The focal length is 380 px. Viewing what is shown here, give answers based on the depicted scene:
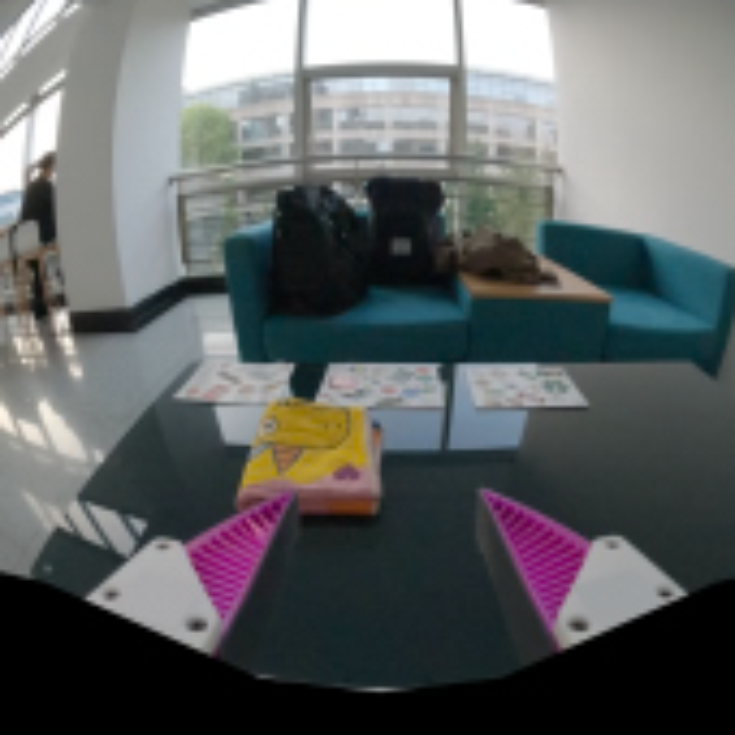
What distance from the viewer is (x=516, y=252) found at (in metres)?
1.025

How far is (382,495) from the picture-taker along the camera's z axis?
1.426 feet

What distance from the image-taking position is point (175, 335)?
88.24 inches

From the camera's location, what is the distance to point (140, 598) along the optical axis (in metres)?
0.068

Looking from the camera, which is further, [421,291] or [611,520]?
[421,291]

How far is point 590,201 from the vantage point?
2.010m

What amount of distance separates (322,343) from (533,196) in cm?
246.3

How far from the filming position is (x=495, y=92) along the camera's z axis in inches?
89.40

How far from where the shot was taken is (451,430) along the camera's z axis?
543 mm

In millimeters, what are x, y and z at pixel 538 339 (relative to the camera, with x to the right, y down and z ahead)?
(490, -77, 1011)

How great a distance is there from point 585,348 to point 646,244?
0.910 m

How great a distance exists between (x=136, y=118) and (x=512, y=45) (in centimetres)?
301.9

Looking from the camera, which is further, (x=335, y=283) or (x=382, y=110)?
(x=382, y=110)

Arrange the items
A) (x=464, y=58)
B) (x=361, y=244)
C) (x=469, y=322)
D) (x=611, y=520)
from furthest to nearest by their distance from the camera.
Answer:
(x=464, y=58) → (x=361, y=244) → (x=469, y=322) → (x=611, y=520)

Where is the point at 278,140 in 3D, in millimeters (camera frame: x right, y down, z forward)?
(-744, -1839, 2630)

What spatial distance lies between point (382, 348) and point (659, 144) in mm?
1695

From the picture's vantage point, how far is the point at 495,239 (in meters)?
1.032

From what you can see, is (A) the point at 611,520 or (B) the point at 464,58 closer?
(A) the point at 611,520

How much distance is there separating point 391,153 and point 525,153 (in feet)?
3.557

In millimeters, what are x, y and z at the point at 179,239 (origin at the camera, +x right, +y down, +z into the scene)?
(-1659, -1093, 2887)

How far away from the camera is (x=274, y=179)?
108.01 inches

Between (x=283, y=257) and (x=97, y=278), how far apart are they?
2188 mm

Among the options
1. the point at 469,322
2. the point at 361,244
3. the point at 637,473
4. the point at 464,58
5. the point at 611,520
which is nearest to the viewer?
the point at 611,520
